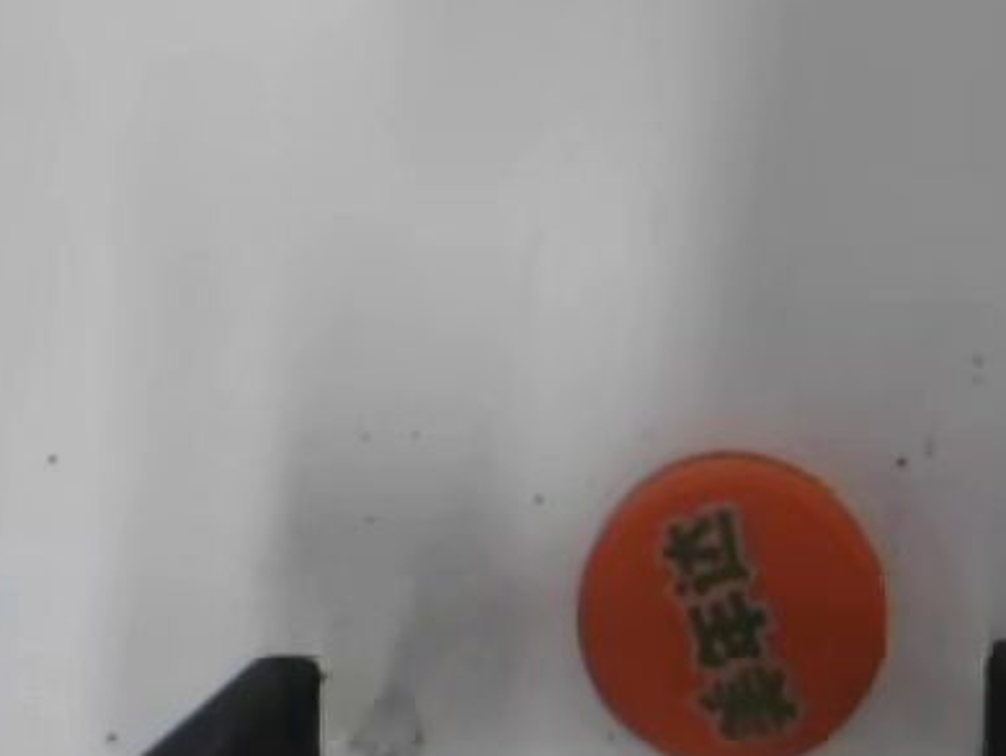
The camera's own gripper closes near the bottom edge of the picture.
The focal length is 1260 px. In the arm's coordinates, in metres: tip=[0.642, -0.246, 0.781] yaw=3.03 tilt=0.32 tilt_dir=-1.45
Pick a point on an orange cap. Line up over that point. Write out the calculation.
Orange cap: pixel (733, 610)
Spot straight below the gripper: (656, 752)
Gap right in the picture ≈ 0.007 m
Gap up in the picture ≈ 0.017 m
Picture right, in the arm's axes = (cos(yaw), sin(yaw)) = (cos(3.03), sin(3.03)) = (-0.994, 0.111)
Picture up, in the arm's axes = (-sin(yaw), cos(yaw)) = (-0.111, -0.994)
Move = gap right × picture right + gap up × picture up = 0.007 × (-0.994, 0.111) + 0.017 × (-0.111, -0.994) = (-0.009, -0.016) m
Target = tip + move = (0.642, -0.246) + (-0.009, -0.016) = (0.633, -0.262) m
Length of the move = √((-0.009)² + (-0.016)²) = 0.018 m
Lined up before moving (within 0.02 m)? 0.018 < 0.02, so yes
